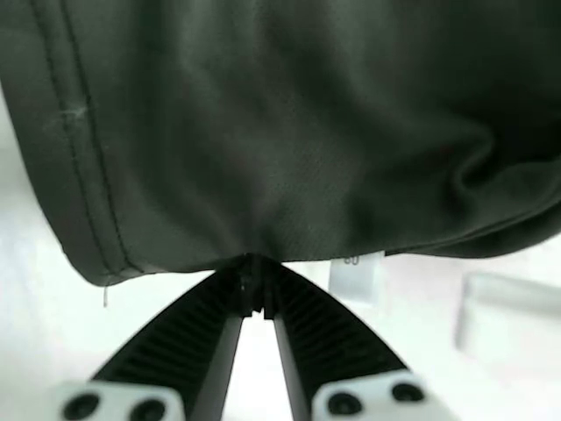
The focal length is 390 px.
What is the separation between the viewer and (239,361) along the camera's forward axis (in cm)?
16.4

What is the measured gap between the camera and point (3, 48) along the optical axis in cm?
9.2

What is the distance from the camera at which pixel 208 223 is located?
0.12m

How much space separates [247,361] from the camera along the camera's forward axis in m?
0.16

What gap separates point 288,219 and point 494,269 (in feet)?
0.27

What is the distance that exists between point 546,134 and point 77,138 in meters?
0.13

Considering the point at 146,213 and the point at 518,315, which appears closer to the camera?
the point at 146,213

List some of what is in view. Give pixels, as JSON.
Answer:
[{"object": "small white label", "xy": [355, 273]}]

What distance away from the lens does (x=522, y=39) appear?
10.7 cm

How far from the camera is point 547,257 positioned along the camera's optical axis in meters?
0.14

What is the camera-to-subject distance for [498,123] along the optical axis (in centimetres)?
11.5

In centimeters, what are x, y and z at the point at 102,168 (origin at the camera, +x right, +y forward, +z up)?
(-4.7, 10.5, 1.1)

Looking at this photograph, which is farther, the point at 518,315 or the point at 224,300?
the point at 518,315

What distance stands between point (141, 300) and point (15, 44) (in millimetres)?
93

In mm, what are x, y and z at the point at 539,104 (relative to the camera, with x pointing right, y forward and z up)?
(74, 113, 30)

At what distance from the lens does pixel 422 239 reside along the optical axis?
0.12 metres

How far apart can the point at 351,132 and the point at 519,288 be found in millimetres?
93
